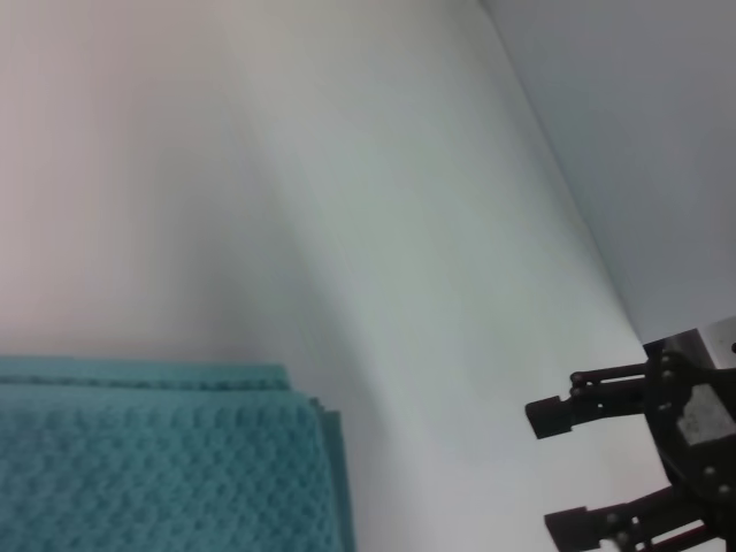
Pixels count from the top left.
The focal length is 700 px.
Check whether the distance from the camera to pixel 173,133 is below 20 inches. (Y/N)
Y

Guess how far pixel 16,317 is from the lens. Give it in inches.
7

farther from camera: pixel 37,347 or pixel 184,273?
pixel 184,273

